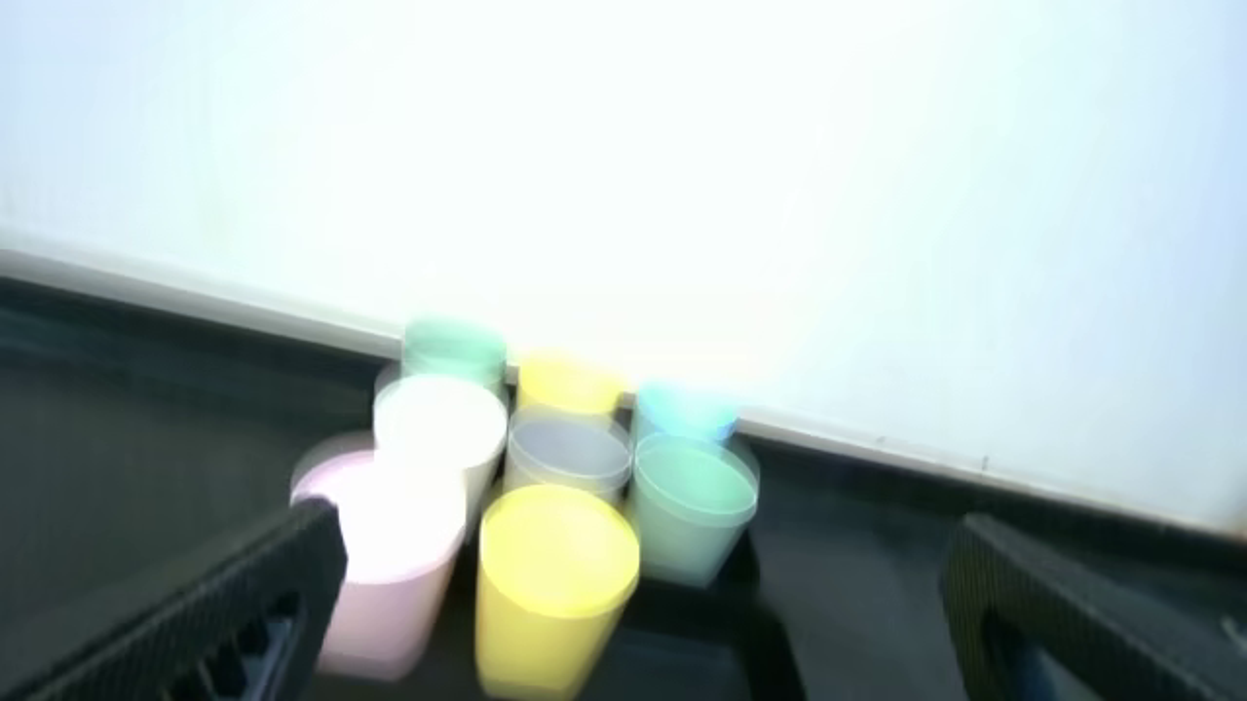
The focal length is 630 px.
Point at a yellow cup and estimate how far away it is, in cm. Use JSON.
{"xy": [560, 552], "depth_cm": 31.8}
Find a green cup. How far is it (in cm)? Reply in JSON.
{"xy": [694, 487], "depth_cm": 40.5}
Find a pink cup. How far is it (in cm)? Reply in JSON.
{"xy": [400, 505], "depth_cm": 31.3}
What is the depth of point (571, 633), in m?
0.268
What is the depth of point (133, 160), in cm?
44.3
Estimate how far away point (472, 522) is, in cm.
35.9
